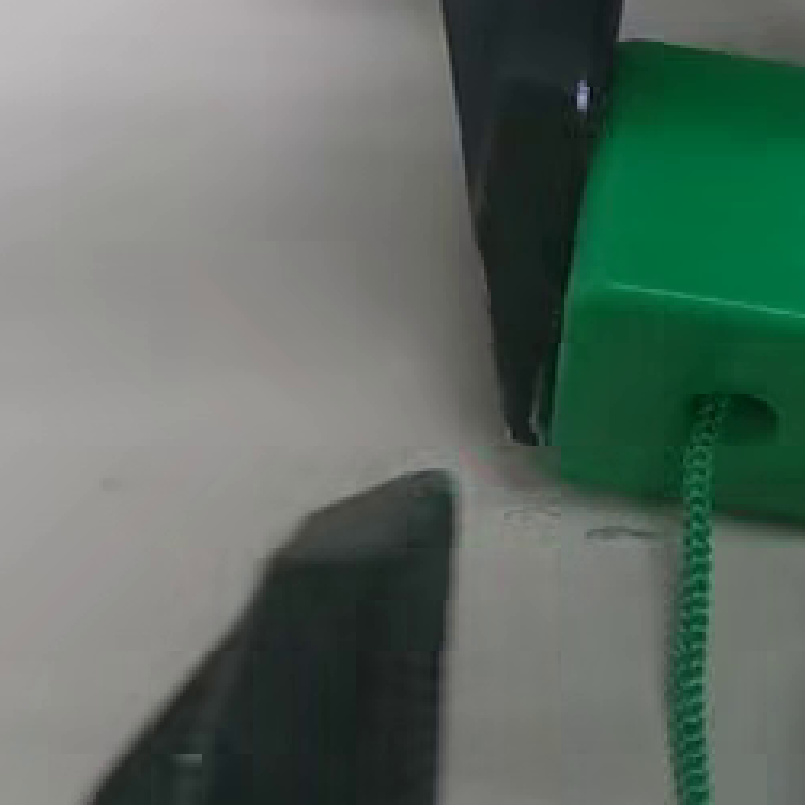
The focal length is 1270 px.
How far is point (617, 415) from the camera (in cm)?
10.5
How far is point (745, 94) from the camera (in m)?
0.106
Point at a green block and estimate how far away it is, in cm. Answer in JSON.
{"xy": [758, 235], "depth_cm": 9.8}
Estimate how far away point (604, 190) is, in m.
0.100
